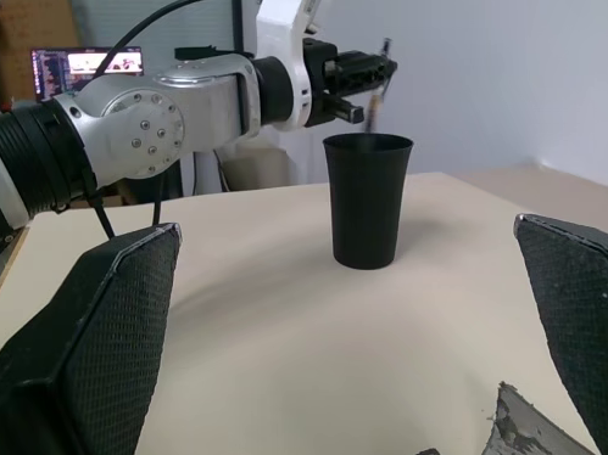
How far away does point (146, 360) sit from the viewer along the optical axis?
0.261ft

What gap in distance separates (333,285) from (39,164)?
252 mm

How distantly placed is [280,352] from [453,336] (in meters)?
0.12

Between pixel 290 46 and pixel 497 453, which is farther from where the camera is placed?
pixel 290 46

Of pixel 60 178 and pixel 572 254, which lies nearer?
pixel 572 254

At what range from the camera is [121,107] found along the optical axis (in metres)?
0.27

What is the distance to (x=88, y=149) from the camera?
0.26 m

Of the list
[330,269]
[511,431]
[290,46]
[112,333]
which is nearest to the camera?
[112,333]

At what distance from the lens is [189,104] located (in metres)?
0.29

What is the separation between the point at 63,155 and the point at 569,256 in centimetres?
24.7

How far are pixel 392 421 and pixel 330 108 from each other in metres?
0.23

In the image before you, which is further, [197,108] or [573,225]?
[197,108]

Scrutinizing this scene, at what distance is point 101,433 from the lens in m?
0.07

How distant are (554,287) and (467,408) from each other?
22.0 cm

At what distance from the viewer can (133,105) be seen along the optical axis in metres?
0.27

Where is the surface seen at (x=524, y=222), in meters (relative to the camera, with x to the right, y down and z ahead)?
(0.045, -0.001, 0.098)

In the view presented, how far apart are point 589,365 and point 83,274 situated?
79mm

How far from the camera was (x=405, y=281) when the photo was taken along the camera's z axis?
422mm

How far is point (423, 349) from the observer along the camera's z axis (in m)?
0.33

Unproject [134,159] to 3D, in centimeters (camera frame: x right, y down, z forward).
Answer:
(-9.9, -4.0, 28.0)

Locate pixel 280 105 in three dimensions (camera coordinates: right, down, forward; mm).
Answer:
(-16, -87, 340)

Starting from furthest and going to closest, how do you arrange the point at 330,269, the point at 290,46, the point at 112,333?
the point at 330,269, the point at 290,46, the point at 112,333

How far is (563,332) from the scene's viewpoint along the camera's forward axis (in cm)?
8.4
